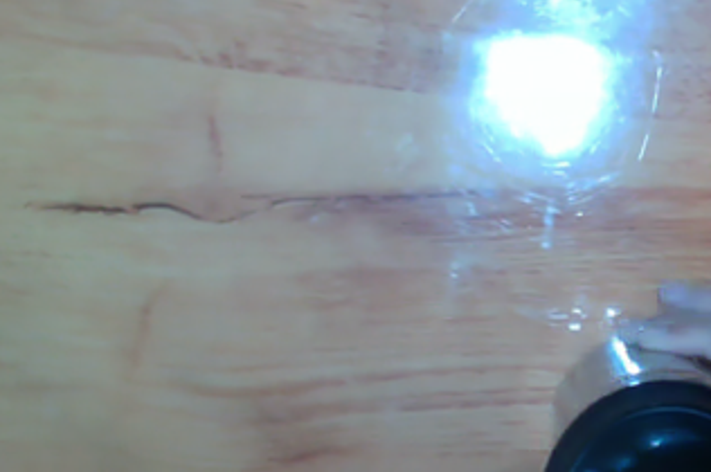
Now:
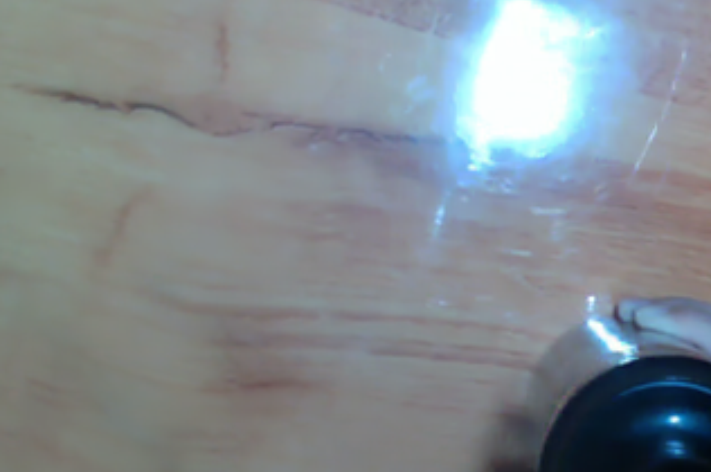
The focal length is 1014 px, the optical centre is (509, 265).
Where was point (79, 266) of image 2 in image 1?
[111, 368]
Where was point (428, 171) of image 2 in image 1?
[429, 225]
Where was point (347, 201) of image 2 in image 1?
[355, 266]
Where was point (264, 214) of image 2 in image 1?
[277, 291]
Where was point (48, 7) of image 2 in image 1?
[45, 127]
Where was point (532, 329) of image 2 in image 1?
[552, 363]
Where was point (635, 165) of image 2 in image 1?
[628, 186]
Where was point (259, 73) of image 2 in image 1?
[252, 156]
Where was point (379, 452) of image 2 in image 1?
out of view
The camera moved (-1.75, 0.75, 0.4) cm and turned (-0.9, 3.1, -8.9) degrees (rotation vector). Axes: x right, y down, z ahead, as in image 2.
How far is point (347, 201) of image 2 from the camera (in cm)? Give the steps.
In image 1: (355, 266)
Lens distortion: small
Corrected for the turn = (355, 266) rotated by (0.9, -3.1, 8.9) degrees = (301, 222)
Disparity in x = 301 - 347 = -46 px
Pixels from centre = 301 - 509 = -208 px
Depth = (focal length * move right - pixels from centre * move ahead) / disparity = (1014 * (-1.75) - (-208) * 0.4) / (-46) = (-1774.5 - (-83.2)) / (-46) = -1691.3 / (-46) = 36.8 cm
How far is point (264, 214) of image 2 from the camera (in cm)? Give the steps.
In image 1: (277, 291)
Lens distortion: small
Corrected for the turn = (277, 291) rotated by (0.9, -3.1, 8.9) degrees = (219, 234)
Disparity in x = 219 - 264 = -45 px
Pixels from centre = 219 - 509 = -290 px
Depth = (focal length * move right - pixels from centre * move ahead) / disparity = (1014 * (-1.75) - (-290) * 0.4) / (-45) = (-1774.5 - (-116)) / (-45) = -1658.5 / (-45) = 36.9 cm
